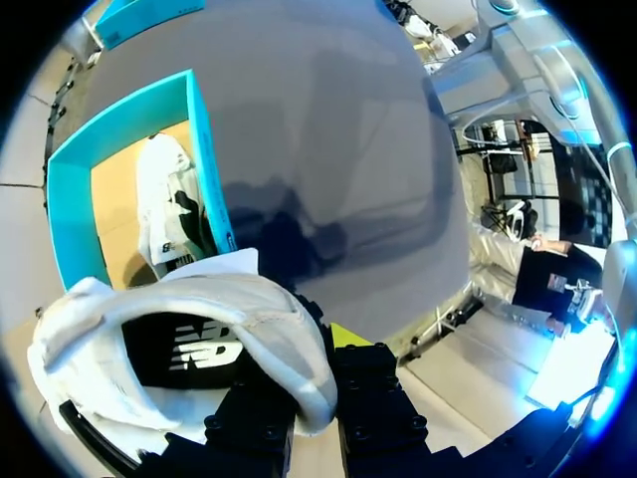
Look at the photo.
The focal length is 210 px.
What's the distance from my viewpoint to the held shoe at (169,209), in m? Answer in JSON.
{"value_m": 0.224}
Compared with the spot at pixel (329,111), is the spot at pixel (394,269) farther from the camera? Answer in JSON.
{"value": true}
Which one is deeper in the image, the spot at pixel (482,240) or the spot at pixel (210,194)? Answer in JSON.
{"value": "spot at pixel (482,240)"}
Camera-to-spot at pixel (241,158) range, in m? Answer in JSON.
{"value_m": 0.331}
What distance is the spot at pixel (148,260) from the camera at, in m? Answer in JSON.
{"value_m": 0.211}
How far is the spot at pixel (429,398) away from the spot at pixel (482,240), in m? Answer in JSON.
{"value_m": 1.186}
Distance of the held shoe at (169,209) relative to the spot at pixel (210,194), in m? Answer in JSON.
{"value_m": 0.071}
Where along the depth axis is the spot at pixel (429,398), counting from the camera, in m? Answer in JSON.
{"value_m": 1.054}
